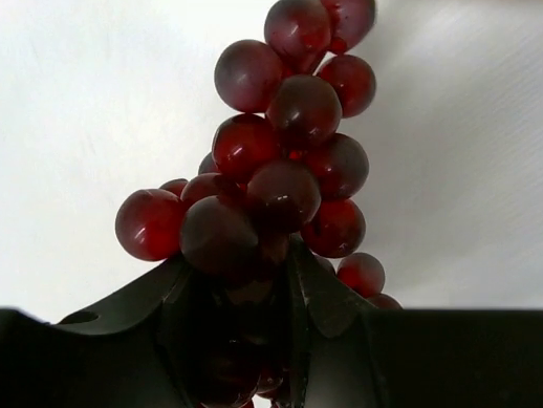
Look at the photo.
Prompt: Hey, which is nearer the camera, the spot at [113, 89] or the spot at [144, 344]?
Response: spot at [144, 344]

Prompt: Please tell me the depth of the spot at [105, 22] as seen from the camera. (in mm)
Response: 237

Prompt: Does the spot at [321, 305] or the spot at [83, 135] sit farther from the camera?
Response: spot at [83, 135]

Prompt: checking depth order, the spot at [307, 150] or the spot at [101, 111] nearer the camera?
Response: spot at [307, 150]

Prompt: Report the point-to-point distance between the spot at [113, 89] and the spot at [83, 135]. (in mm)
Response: 44

